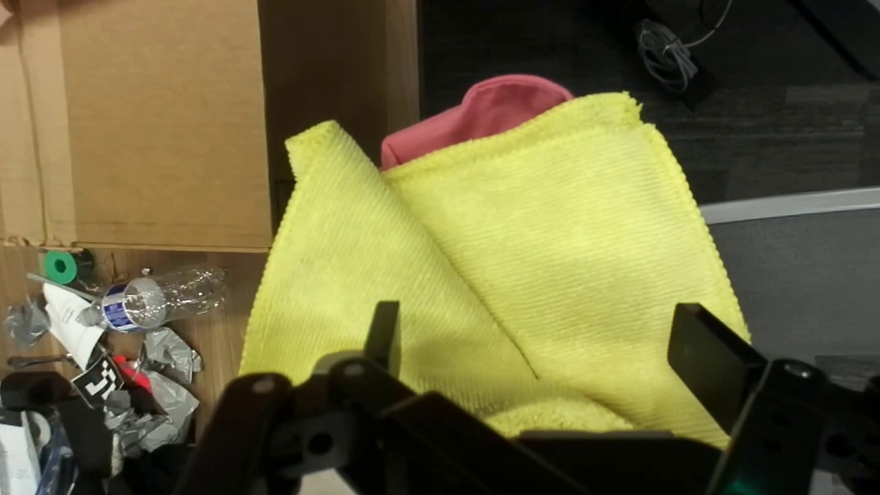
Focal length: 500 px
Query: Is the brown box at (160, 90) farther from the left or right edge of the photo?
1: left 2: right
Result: 2
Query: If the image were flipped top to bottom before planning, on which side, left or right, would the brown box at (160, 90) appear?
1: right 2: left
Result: 2
